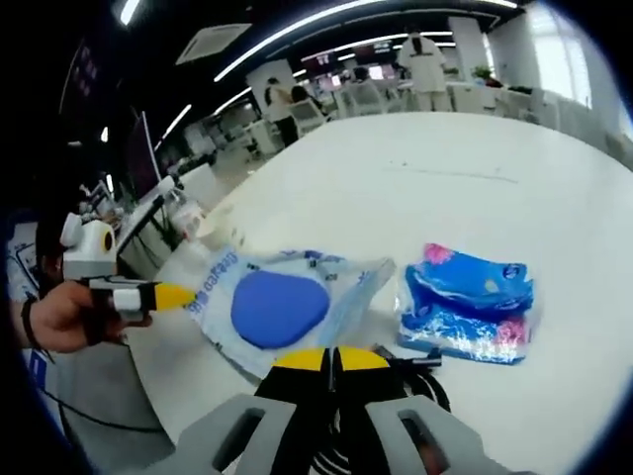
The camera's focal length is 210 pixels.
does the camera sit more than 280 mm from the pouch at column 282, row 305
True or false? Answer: false
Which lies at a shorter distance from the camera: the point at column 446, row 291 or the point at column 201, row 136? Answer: point at column 446, row 291
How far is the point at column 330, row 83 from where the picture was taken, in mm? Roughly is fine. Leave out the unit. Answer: 2656
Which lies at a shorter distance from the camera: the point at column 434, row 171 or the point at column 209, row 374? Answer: point at column 209, row 374
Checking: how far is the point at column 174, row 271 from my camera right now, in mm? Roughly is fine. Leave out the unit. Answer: 391
